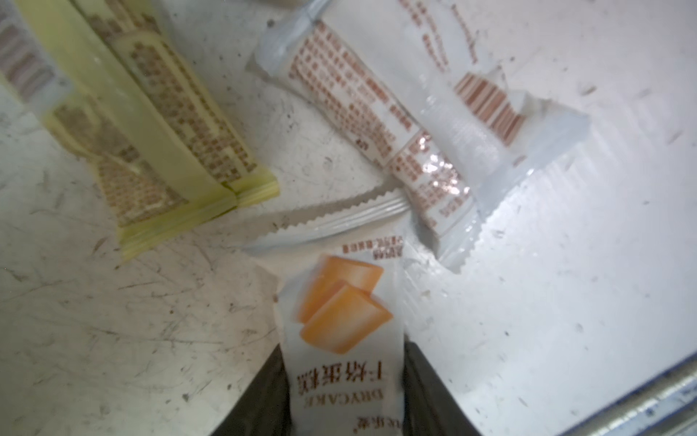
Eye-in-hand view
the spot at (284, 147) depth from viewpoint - 3.3 in
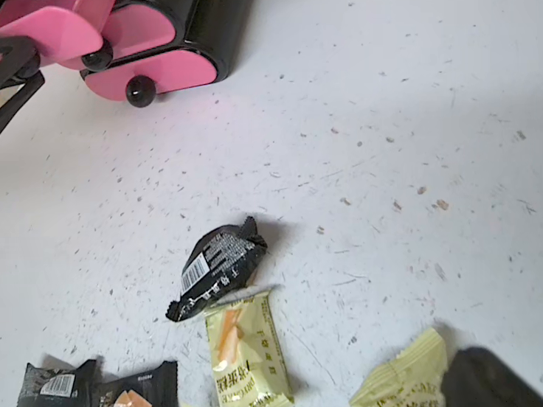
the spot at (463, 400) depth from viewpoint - 4.1 in
